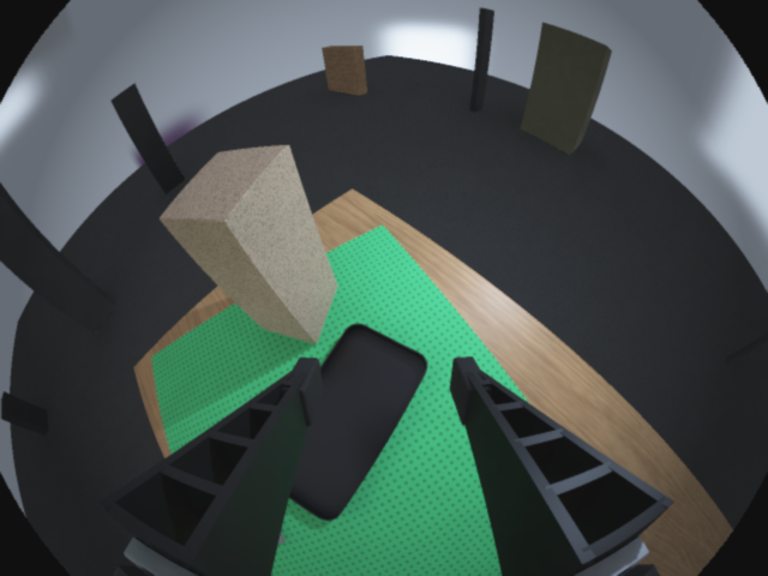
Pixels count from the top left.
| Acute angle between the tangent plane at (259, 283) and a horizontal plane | 90 deg |
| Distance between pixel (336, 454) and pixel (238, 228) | 234 mm |
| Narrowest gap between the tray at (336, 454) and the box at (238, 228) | 25 mm |
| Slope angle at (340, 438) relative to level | 0 deg |
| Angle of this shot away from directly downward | 31 deg |
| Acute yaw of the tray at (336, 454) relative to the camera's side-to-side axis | 60 deg |
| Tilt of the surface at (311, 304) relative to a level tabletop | 90 deg |
